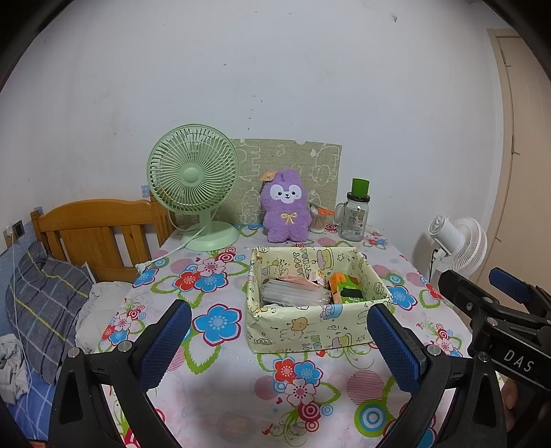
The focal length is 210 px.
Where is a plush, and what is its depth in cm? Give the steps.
Pixel: (285, 210)
Edges: (264, 210), (308, 203)
Apparent span = √((308 - 264)² + (210 - 203)²) = 45 px
Real span ≈ 13.0 cm
Depth = focal length · real span / apparent span = 210 · 13.0 / 45 = 60.7 cm
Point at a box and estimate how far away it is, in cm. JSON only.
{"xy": [310, 327], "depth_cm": 24.4}
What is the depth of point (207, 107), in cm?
52.9
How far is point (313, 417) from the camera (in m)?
0.188
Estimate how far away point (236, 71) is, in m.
0.484
